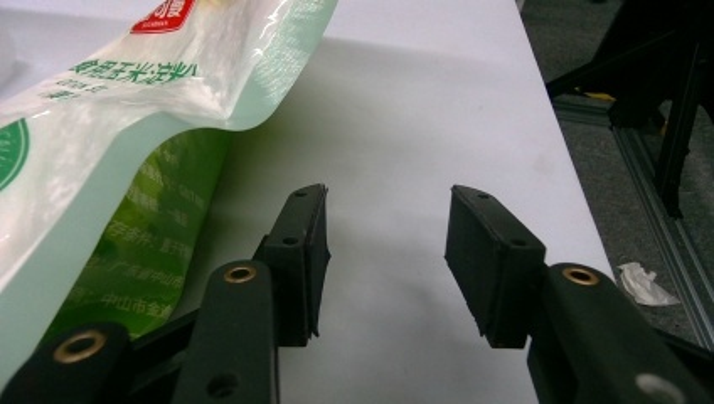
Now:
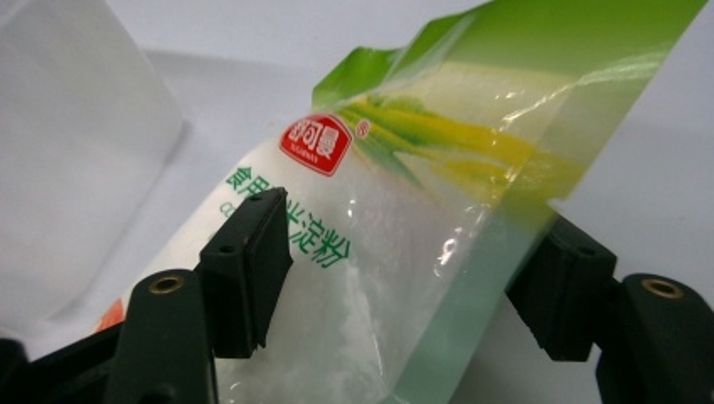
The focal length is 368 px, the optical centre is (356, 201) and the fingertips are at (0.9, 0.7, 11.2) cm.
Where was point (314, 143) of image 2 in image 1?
[165, 12]
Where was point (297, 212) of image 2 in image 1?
[146, 68]
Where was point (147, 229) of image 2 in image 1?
out of view
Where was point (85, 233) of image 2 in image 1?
out of view
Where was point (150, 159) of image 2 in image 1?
out of view
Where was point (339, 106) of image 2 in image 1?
out of view
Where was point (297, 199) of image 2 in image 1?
[146, 60]
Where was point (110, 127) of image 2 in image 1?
out of view
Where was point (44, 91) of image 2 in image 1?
out of view
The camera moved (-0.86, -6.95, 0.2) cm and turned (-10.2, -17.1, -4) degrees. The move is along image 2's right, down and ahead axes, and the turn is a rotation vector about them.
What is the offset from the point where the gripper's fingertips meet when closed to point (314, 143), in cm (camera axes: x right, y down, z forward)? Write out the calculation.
Same point in image 1: (165, 12)
Lens distortion: small
With the camera's turn undone = (165, 12) rotated by (10.2, 17.1, 4) degrees = (291, -65)
Shift in y = -65 − 143 = -208 px
Pixels from centre = -65 − 201 = -266 px
Depth = (focal length × move down − pixels from centre × move ahead) ÷ shift = (368 × (-6.95) − (-266) × 0.2) ÷ (-208) = (-2557.6 − (-53.2)) ÷ (-208) = -2504.4 ÷ (-208) = 12.0 cm
Right of the camera = (x − centre x) × depth ÷ focal length = (314 − 356) × 12.0 ÷ 368 = -1.4 cm
Down from the camera = (y − centre y) × depth ÷ focal length = (143 − 201) × 12.0 ÷ 368 = -1.9 cm
From the fingertips = (right, down, depth) − fingertips = (-1.4, -1.9, 12.0) − (0.9, 0.7, 11.2) = (-2.3, -2.6, 0.8) cm
Would closing now pinch that exact spot? no
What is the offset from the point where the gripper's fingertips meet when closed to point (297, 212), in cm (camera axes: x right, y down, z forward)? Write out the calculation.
Same point in image 1: (146, 68)
Lens distortion: small
With the camera's turn undone = (146, 68) rotated by (10.2, 17.1, 4) degrees = (274, -2)
Shift in y = -2 − 212 = -214 px
Pixels from centre = -2 − 201 = -203 px
Depth = (focal length × move down − pixels from centre × move ahead) ÷ shift = (368 × (-6.95) − (-203) × 0.2) ÷ (-214) = (-2557.6 − (-40.6)) ÷ (-214) = -2517 ÷ (-214) = 11.8 cm
Right of the camera = (x − centre x) × depth ÷ focal length = (297 − 356) × 11.8 ÷ 368 = -1.9 cm
Down from the camera = (y − centre y) × depth ÷ focal length = (212 − 201) × 11.8 ÷ 368 = 0.4 cm
From the fingertips = (right, down, depth) − fingertips = (-1.9, 0.4, 11.8) − (0.9, 0.7, 11.2) = (-2.8, -0.3, 0.6) cm
Would closing now pinch that exact spot? maybe
